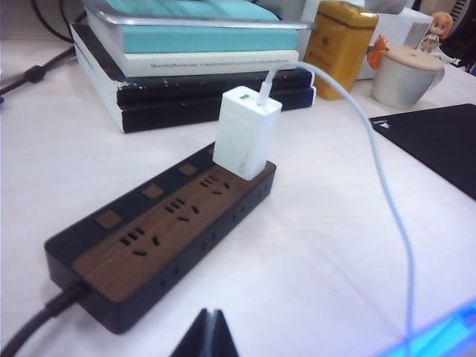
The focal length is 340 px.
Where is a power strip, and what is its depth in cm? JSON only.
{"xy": [132, 248], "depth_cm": 21.9}
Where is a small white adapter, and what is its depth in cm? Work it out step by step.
Position in the image: (247, 123)
Opposite edges: (232, 171), (254, 92)
Apparent span = √((254 − 232)² + (171 − 92)²) = 82 px
Real span ≈ 7.1 cm
Depth = focal length × real span / apparent span = 340 × 7.1 / 82 = 29.4 cm
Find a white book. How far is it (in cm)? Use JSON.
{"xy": [189, 63], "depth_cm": 40.5}
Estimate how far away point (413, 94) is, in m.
0.553
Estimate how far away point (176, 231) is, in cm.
23.7
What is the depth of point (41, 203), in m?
0.277
